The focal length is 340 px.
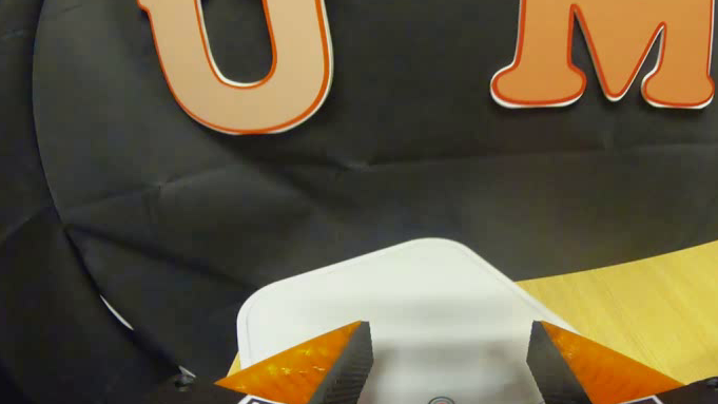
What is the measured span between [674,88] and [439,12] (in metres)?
0.346

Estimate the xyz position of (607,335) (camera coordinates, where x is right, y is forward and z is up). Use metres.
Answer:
(0.401, 0.415, -0.271)

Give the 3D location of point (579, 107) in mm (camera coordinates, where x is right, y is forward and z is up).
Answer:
(267, 339, 137)

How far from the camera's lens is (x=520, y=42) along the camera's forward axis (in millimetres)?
301

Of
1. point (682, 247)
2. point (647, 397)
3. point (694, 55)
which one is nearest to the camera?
point (647, 397)

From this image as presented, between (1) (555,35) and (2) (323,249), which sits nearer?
(1) (555,35)

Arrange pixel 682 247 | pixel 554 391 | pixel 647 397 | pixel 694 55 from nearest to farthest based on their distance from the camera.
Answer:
pixel 647 397, pixel 554 391, pixel 694 55, pixel 682 247

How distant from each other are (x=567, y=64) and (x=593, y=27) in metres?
0.064

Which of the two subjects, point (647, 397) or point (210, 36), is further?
point (210, 36)

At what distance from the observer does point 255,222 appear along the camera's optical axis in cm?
54.7

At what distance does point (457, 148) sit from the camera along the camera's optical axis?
407 mm

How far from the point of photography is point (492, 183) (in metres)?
0.434

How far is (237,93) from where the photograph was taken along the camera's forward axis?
40.3cm

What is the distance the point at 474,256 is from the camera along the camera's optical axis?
0.951 feet

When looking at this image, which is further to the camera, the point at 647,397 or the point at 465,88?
the point at 465,88

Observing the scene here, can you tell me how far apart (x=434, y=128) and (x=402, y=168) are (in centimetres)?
7.7

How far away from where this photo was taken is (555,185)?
1.384 feet

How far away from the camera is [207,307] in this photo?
67.8 centimetres

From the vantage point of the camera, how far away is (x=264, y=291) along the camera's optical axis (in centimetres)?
29.1

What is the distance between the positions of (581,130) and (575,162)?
58mm

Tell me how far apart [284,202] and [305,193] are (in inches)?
1.71

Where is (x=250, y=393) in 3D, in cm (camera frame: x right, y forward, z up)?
(-4.1, 9.3, -7.1)

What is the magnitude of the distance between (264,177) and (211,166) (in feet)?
0.291
